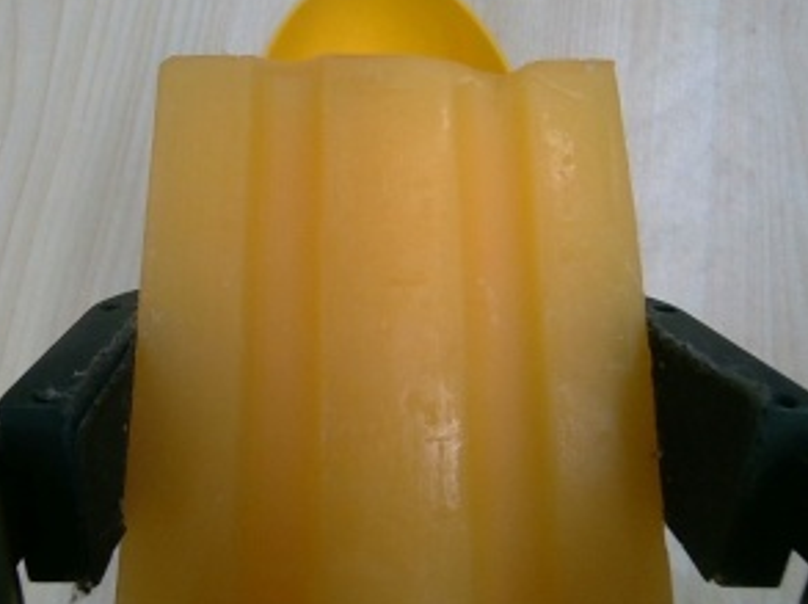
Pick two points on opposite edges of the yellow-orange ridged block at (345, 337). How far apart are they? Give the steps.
Real span ≈ 6.6 cm
Edge pixels: (139, 337), (643, 337)
Span in pixels = 643 - 139 = 504 px
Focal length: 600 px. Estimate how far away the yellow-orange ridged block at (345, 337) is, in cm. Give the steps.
Distance from the camera = focal length × real span / span in pixels = 600 × 6.6 / 504 = 7.9 cm
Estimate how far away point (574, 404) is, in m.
0.08
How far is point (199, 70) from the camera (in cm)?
8.6
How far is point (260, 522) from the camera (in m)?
0.07
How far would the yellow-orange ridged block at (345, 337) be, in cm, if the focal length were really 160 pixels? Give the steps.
Distance from the camera = focal length × real span / span in pixels = 160 × 6.6 / 504 = 2.1 cm
